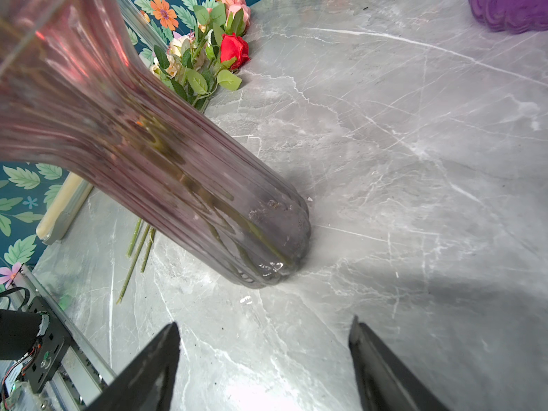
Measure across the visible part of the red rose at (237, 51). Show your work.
Real size ≈ 5.1 cm
Opposite edges: (220, 51), (248, 51)
Size in pixels = 248 - 220 = 28 px
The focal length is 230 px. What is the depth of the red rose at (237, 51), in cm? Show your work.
Distance from the camera = focal length · real size / size in pixels = 230 · 5.1 / 28 = 41.9 cm
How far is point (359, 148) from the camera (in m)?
0.24
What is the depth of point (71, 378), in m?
0.31
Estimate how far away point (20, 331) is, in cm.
35.3
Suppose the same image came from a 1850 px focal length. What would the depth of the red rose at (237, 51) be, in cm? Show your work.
Distance from the camera = focal length · real size / size in pixels = 1850 · 5.1 / 28 = 337.0 cm
